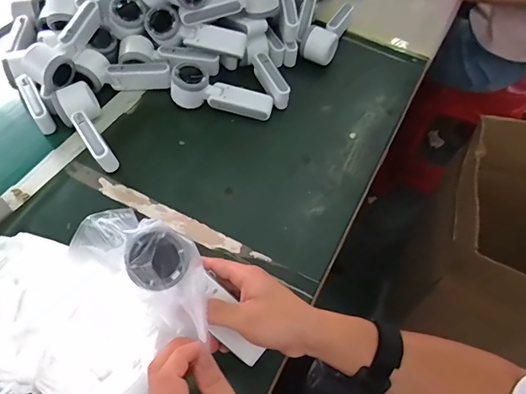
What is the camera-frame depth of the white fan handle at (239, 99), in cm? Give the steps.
Opposite edges: (207, 92), (272, 109)
Real size across the line of sight ≈ 11.1 cm
Size in pixels = √((272 − 207)² + (109 − 92)²) = 67 px
Focal length ≈ 410 px
Distance from the camera = focal length × real size ÷ size in pixels = 410 × 11.1 ÷ 67 = 67.9 cm
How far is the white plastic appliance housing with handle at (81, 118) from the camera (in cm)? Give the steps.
Opposite edges: (68, 85), (117, 169)
Real size across the line of sight ≈ 14.5 cm
Size in pixels = √((117 − 68)² + (169 − 85)²) = 97 px
Distance from the camera = focal length × real size ÷ size in pixels = 410 × 14.5 ÷ 97 = 61.3 cm
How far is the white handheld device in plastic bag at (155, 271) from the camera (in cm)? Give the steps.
Opposite edges: (77, 227), (264, 349)
Real size across the line of sight ≈ 21.3 cm
Size in pixels = √((264 − 77)² + (349 − 227)²) = 223 px
Distance from the camera = focal length × real size ÷ size in pixels = 410 × 21.3 ÷ 223 = 39.2 cm
